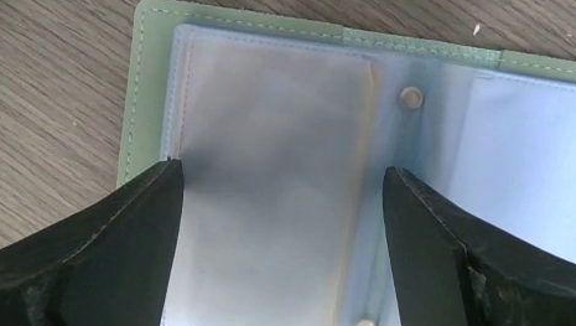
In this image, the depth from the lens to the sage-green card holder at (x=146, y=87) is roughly 15.7 centimetres.
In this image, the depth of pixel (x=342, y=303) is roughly 16.5 centimetres.
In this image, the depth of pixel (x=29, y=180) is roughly 16.9 centimetres.
